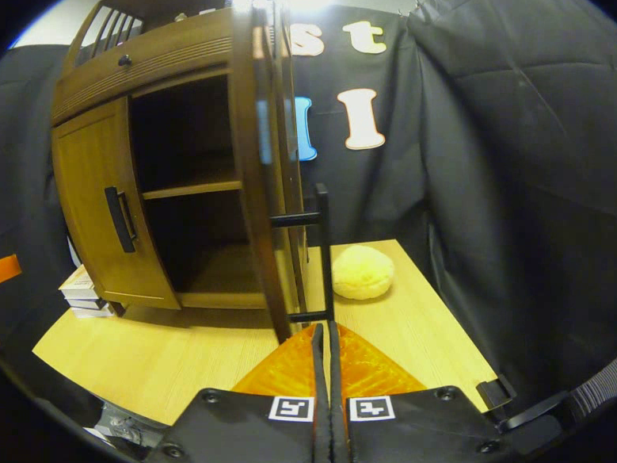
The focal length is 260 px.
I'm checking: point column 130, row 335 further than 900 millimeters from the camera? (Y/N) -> N
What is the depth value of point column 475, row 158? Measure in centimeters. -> I'd say 73.6 centimeters.
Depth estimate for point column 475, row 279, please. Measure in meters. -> 0.847 meters or so.
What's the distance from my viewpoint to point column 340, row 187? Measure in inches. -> The camera is 42.5 inches from point column 340, row 187.
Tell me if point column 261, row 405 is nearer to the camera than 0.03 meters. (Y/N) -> N
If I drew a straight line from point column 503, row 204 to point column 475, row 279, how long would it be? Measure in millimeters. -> Somewhere around 370 millimeters.
